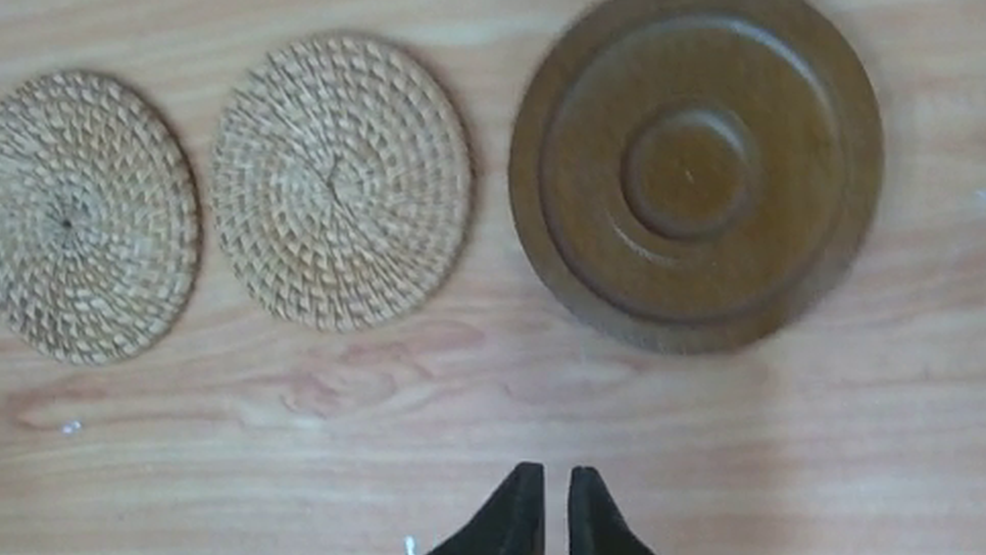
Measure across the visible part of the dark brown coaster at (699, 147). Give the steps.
Real span ~ 10.8 cm
Edges: (511, 162), (880, 162)
Apparent span = 880 - 511 = 369 px
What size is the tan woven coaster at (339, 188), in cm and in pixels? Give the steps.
Real span ~ 9.6 cm
Edges: (341, 35), (341, 329)
Apparent span = 329 - 35 = 294 px
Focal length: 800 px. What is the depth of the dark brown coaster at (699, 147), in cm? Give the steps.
Distance from the camera = focal length * real span / apparent span = 800 * 10.8 / 369 = 23.4 cm
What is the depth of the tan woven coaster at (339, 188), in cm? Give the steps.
Distance from the camera = focal length * real span / apparent span = 800 * 9.6 / 294 = 26.1 cm
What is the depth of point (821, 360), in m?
0.240
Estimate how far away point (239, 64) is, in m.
0.273
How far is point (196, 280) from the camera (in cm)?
28.8
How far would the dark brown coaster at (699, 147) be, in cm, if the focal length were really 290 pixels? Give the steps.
Distance from the camera = focal length * real span / apparent span = 290 * 10.8 / 369 = 8.5 cm
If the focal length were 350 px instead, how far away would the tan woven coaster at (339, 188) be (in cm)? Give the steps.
Distance from the camera = focal length * real span / apparent span = 350 * 9.6 / 294 = 11.4 cm
